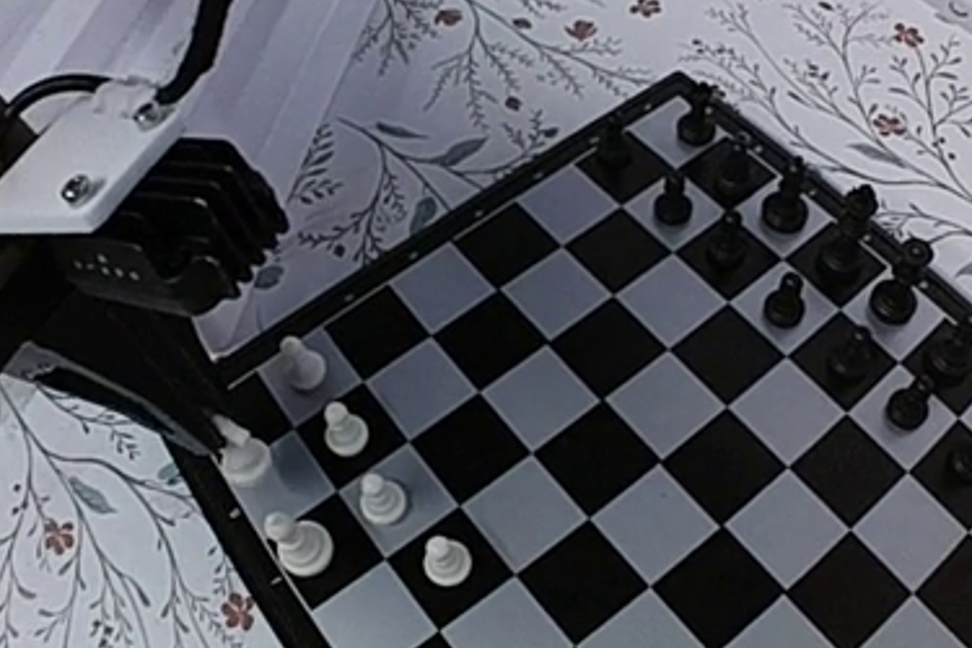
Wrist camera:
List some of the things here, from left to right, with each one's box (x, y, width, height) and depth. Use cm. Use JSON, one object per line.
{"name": "black chess piece", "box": [653, 171, 39, 57], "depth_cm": 35.7}
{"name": "black chess piece", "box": [677, 86, 38, 62], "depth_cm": 37.9}
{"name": "black chess piece", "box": [705, 210, 41, 62], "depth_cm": 34.4}
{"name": "black chess piece", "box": [762, 158, 47, 78], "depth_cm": 34.8}
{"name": "black chess piece", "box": [765, 272, 41, 57], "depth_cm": 32.5}
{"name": "black chess piece", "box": [827, 327, 49, 59], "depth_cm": 30.5}
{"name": "black chess piece", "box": [868, 238, 65, 89], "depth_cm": 32.2}
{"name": "black chess piece", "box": [886, 378, 47, 52], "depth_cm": 29.7}

